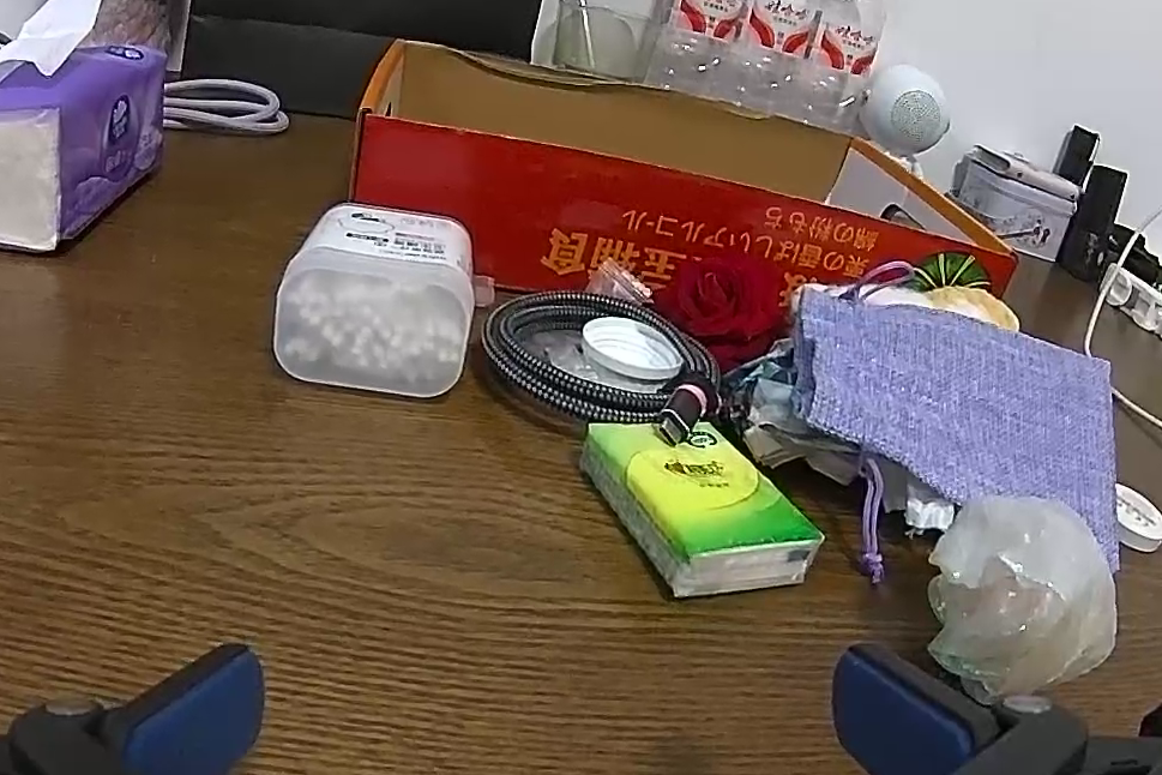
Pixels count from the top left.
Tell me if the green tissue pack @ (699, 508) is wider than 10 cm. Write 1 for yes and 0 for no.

0

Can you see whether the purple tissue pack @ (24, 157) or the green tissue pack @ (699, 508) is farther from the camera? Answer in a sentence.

It would be the purple tissue pack.

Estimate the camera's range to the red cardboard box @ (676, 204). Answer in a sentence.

Its depth is about 37.9 cm.

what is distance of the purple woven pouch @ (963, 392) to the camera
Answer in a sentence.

I'd say 31.2 cm.

